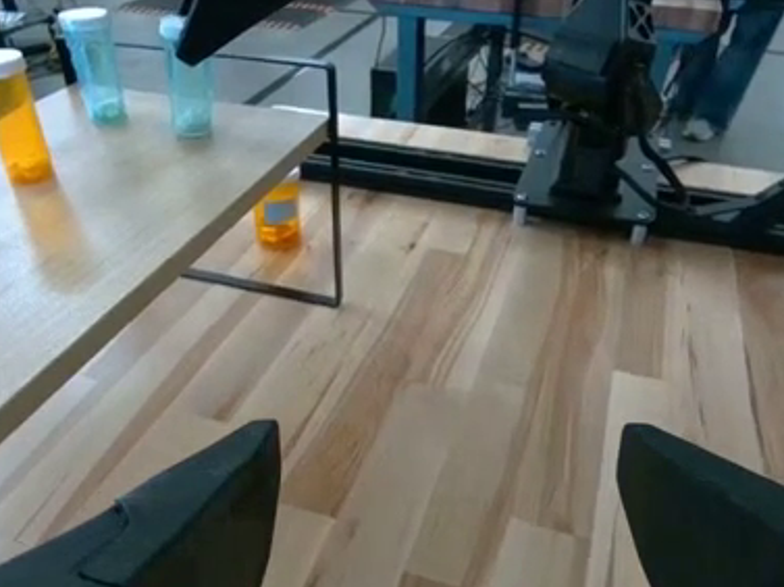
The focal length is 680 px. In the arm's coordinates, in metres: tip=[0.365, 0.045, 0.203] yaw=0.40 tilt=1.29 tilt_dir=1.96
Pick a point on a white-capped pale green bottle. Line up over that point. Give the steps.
White-capped pale green bottle: pixel (186, 80)
Where the gripper would land: below the picture
Offset right in the picture ≈ -0.133 m
Offset up in the picture ≈ 0.322 m
Picture right, in the arm's axes = (cos(yaw), sin(yaw)) = (cos(0.40), sin(0.40)) = (0.921, 0.389)
Picture up, in the arm's axes = (-sin(yaw), cos(yaw)) = (-0.389, 0.921)
Move = offset right × picture right + offset up × picture up = -0.133 × (0.921, 0.389) + 0.322 × (-0.389, 0.921) = (-0.248, 0.245) m
Goal = tip + move = (0.365, 0.045) + (-0.248, 0.245) = (0.117, 0.290) m
Length of the move = √((-0.248)² + 0.245²) = 0.349 m
Already lined up (within 0.02 m)? 0.349 ≥ 0.02, so no
